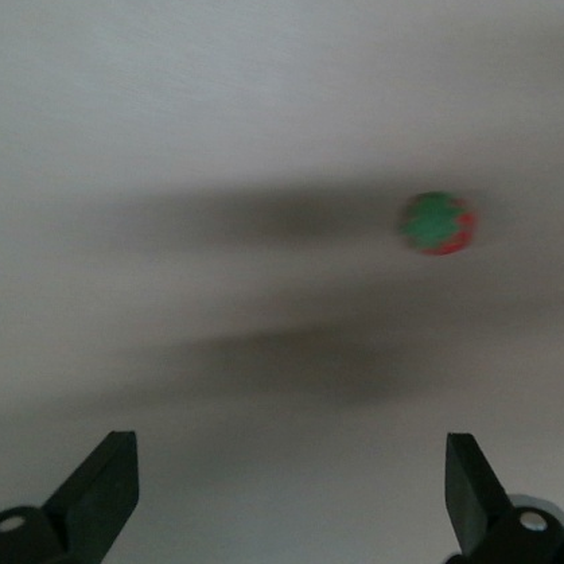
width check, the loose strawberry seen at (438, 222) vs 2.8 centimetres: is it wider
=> yes
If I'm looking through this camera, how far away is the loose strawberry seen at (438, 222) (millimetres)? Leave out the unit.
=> 265
